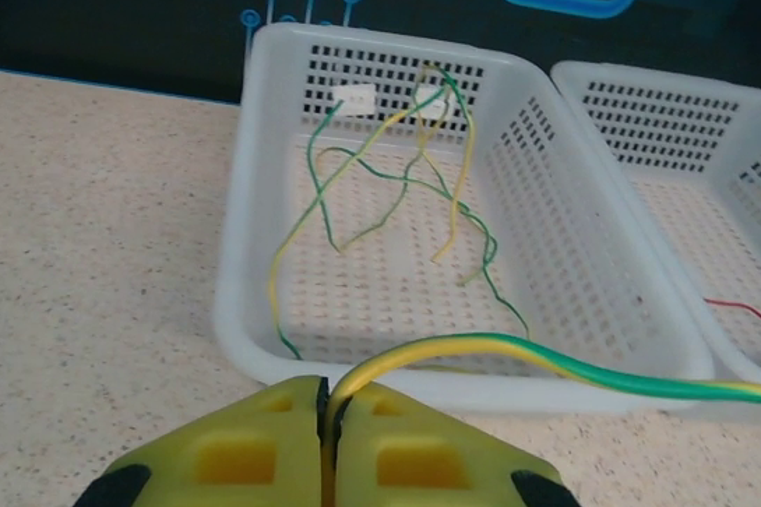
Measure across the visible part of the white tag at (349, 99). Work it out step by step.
Actual size ≈ 3.8 cm
Endpoints: (334, 99), (374, 99)
Size in pixels = 374 − 334 = 40 px
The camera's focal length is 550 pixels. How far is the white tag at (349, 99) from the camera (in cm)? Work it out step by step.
Distance from the camera = focal length × actual size ÷ size in pixels = 550 × 3.8 ÷ 40 = 52.2 cm
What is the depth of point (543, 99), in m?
0.468
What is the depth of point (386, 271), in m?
0.424
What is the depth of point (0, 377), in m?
0.325
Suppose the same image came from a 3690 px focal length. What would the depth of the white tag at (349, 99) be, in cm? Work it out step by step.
Distance from the camera = focal length × actual size ÷ size in pixels = 3690 × 3.8 ÷ 40 = 350.6 cm
